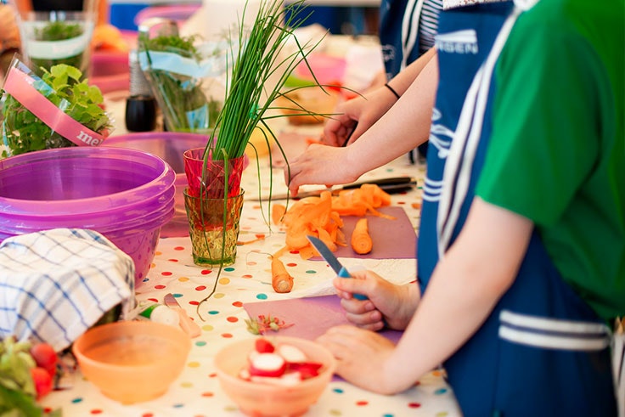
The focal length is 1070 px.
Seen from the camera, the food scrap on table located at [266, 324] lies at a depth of 1.4 m.
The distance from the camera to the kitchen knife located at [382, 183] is 2.0 m.
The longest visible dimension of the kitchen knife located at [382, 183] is 0.3 m.
